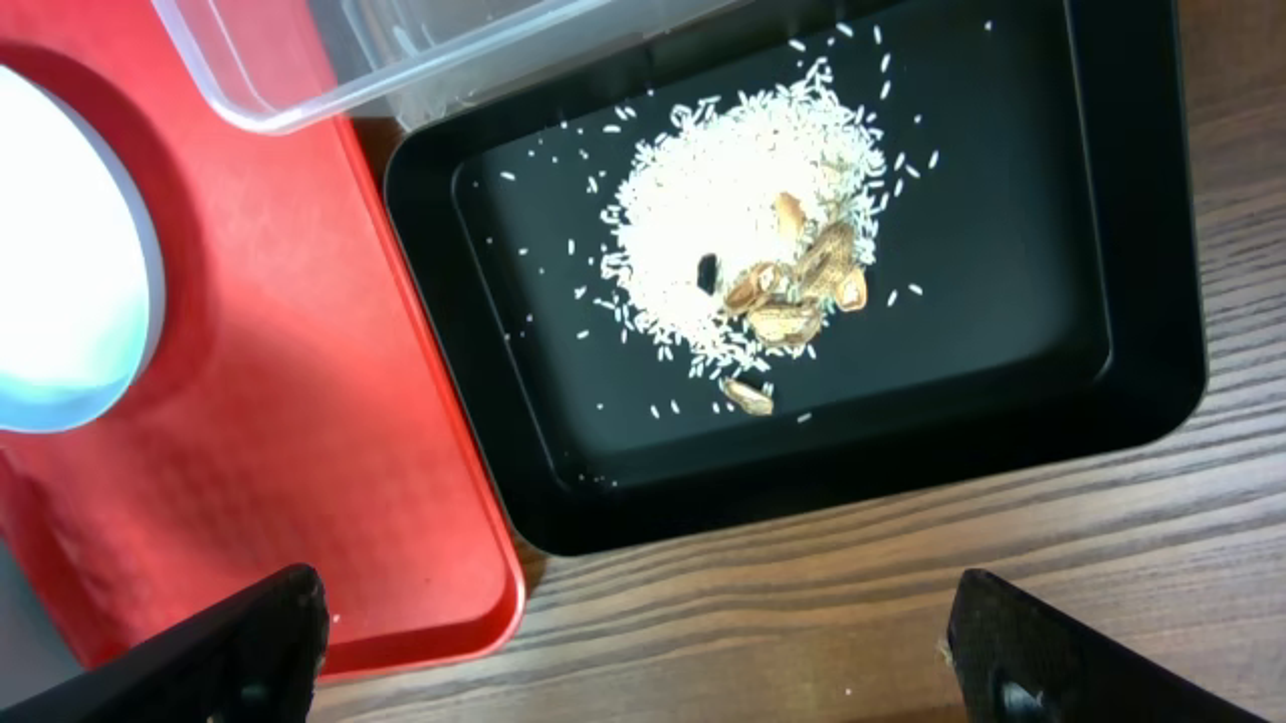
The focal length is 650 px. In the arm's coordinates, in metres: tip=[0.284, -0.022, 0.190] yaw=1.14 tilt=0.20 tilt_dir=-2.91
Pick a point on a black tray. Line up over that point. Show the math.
Black tray: pixel (1029, 368)
Spot straight below the gripper: (694, 319)
Gap right in the image ≈ 0.140 m
Gap up in the image ≈ -0.016 m
Image right, in the arm's axes = (cos(yaw), sin(yaw)) = (cos(1.14), sin(1.14)) = (0.418, 0.909)
Image up, in the arm's axes = (-sin(yaw), cos(yaw)) = (-0.909, 0.418)
Move = gap right · image right + gap up · image up = 0.140 · (0.418, 0.909) + (-0.016) · (-0.909, 0.418) = (0.073, 0.121) m
Goal = tip + move = (0.284, -0.022) + (0.073, 0.121) = (0.357, 0.099) m
Distance to move = √(0.073² + 0.121²) = 0.141 m
Lined up before moving (within 0.02 m)? 0.141 ≥ 0.02, so no
